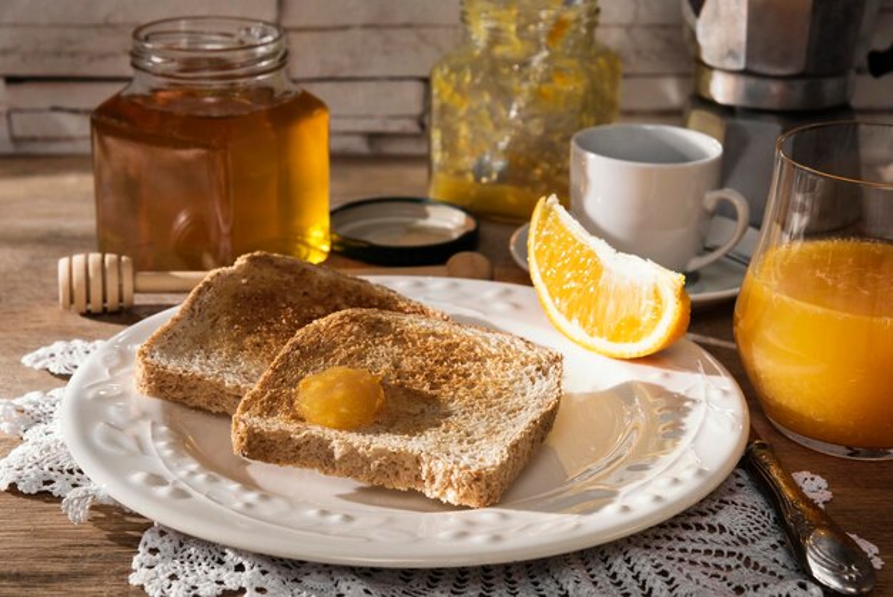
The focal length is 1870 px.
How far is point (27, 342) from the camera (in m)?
0.713
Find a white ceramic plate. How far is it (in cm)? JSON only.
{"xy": [318, 517], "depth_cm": 58.1}
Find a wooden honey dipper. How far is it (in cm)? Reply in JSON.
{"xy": [127, 282], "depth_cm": 73.0}
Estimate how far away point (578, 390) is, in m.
0.668
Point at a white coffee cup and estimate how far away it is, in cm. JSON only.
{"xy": [652, 192], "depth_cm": 73.8}
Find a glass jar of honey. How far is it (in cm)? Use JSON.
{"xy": [211, 152], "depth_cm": 74.1}
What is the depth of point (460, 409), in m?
0.629
